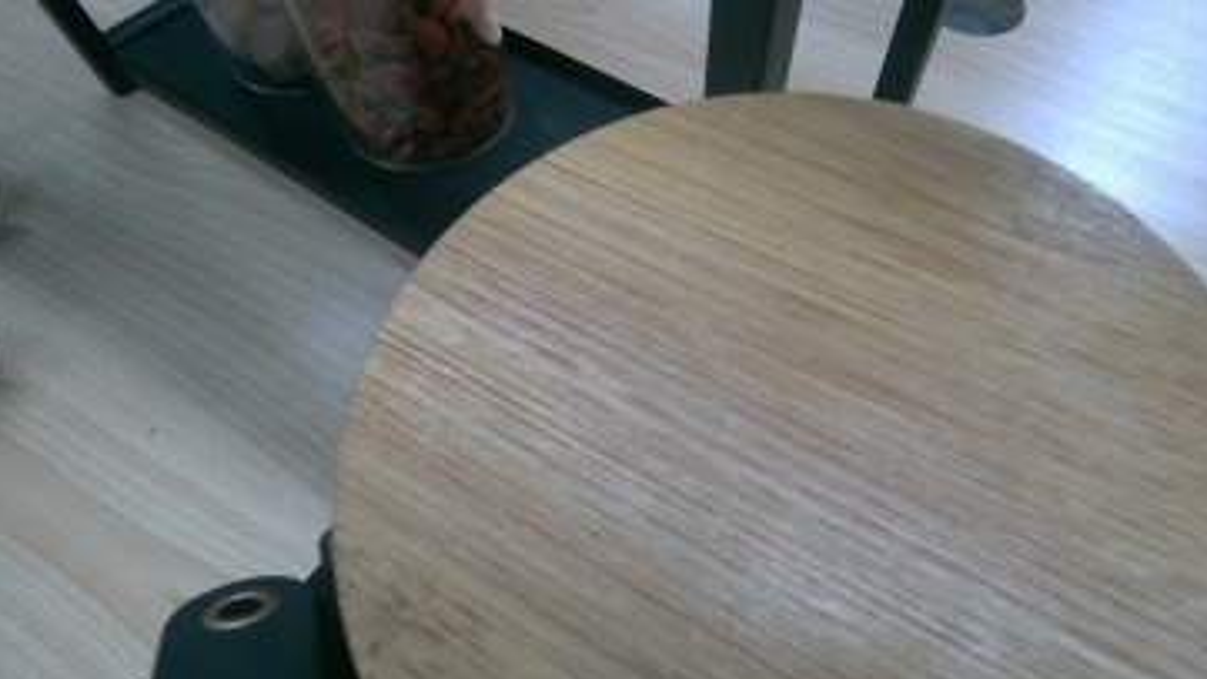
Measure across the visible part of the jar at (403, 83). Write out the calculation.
Actual span ≈ 5.9 cm
Edge pixels: (322, 83), (506, 83)
Apparent span = 506 − 322 = 184 px
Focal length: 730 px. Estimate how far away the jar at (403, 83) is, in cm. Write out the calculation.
Depth = focal length × actual span ÷ apparent span = 730 × 5.9 ÷ 184 = 23.4 cm
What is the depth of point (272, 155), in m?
0.267
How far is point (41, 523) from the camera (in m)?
0.215
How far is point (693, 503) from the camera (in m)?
0.063
